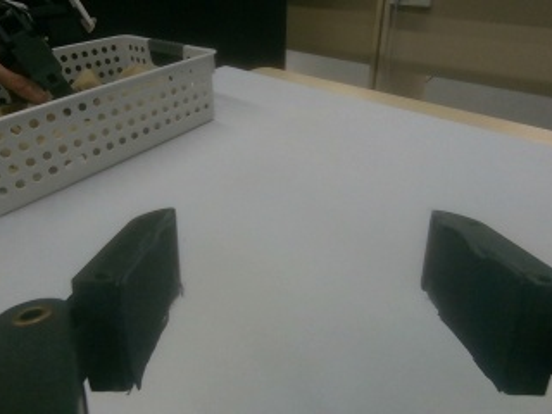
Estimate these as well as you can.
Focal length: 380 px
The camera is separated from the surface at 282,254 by 27.7 cm.
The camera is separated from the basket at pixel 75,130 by 34.5 cm.
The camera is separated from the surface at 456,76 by 162.0 cm.
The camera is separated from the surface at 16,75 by 36.1 cm.
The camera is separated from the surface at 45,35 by 37.3 cm.
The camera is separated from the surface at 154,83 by 39.2 cm.
